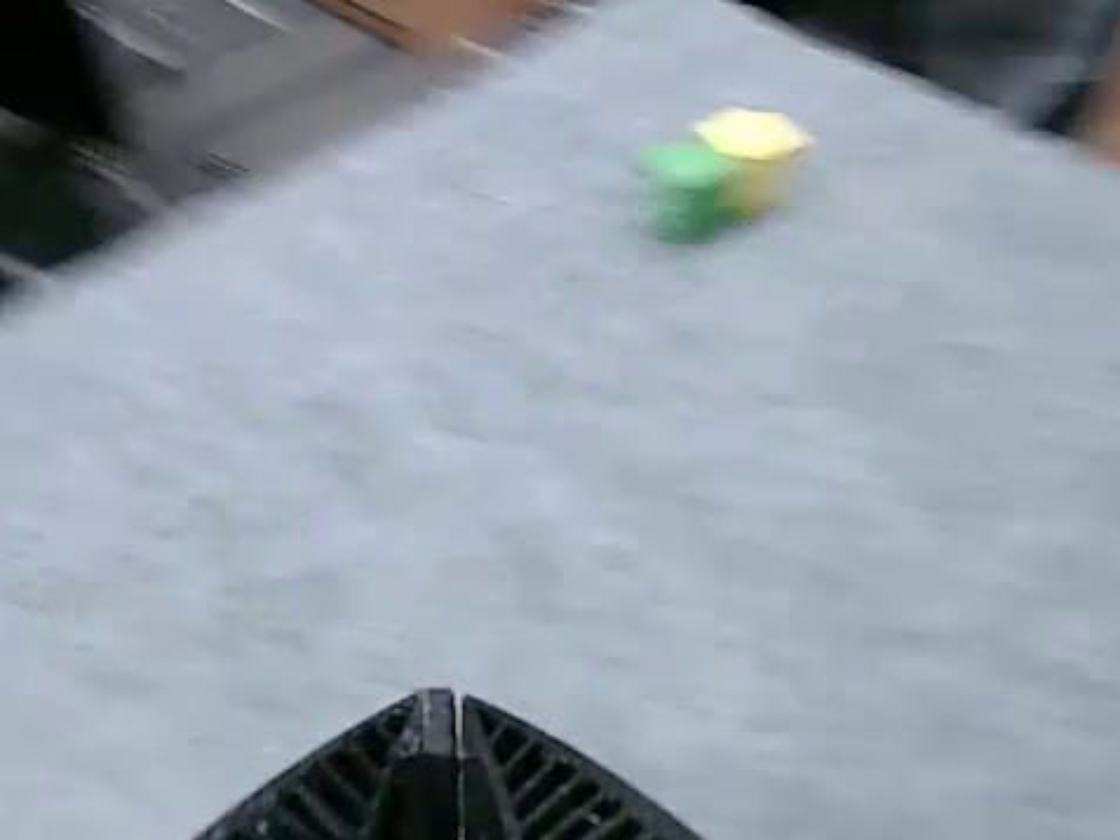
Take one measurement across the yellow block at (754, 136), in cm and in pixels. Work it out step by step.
True size ≈ 3.6 cm
Endpoints: (738, 108), (783, 187)
Apparent size = √((783 − 738)² + (187 − 108)²) = 91 px
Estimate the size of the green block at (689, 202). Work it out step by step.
True size ≈ 3.9 cm
Endpoints: (689, 141), (689, 240)
Apparent size = 240 − 141 = 99 px
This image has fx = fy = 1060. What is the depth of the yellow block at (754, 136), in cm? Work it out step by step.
Distance = focal length × true size ÷ apparent size = 1060 × 3.6 ÷ 91 = 41.9 cm
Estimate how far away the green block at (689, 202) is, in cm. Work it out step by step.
Distance = focal length × true size ÷ apparent size = 1060 × 3.9 ÷ 99 = 41.8 cm
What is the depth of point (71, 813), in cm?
30.8
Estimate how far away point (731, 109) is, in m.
0.436
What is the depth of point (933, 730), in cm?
29.5
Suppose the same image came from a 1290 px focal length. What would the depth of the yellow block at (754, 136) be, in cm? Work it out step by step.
Distance = focal length × true size ÷ apparent size = 1290 × 3.6 ÷ 91 = 51.0 cm
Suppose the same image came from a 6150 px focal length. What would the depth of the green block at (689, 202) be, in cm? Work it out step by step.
Distance = focal length × true size ÷ apparent size = 6150 × 3.9 ÷ 99 = 242.3 cm
